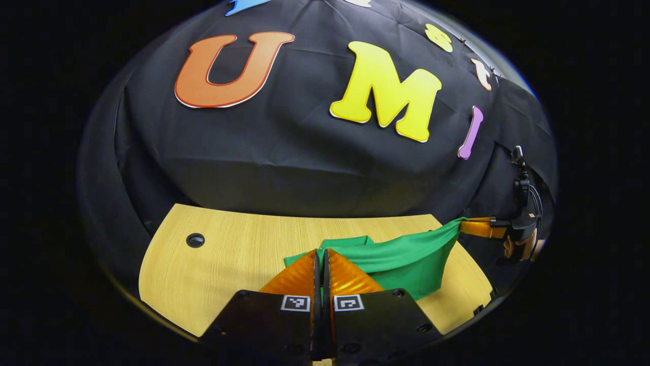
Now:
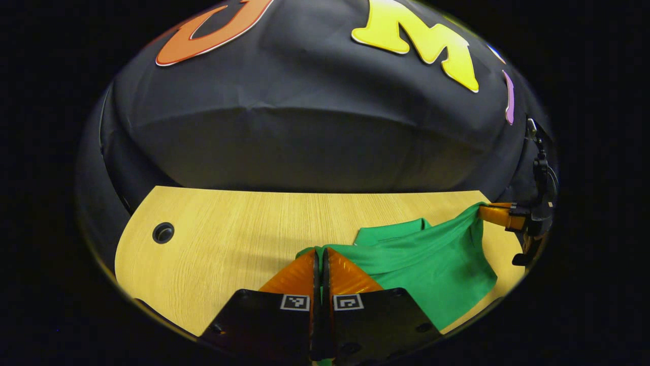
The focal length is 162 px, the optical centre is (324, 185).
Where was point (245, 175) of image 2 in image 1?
[252, 203]
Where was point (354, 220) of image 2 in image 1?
[321, 234]
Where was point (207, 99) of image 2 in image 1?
[230, 152]
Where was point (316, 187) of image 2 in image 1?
[298, 213]
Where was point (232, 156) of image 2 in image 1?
[245, 191]
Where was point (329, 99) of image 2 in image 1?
[309, 162]
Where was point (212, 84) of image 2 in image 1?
[233, 141]
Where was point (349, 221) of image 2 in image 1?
[317, 235]
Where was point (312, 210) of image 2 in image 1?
[295, 227]
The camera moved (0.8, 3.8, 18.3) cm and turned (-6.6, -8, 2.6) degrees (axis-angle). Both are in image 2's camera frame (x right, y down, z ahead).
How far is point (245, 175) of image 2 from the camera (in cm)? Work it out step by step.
In image 1: (252, 203)
Lens distortion: too large to triangulate
Estimated depth: about 28.9 cm
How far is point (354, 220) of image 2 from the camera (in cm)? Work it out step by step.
In image 1: (321, 234)
Lens distortion: too large to triangulate
Estimated depth: about 27.7 cm
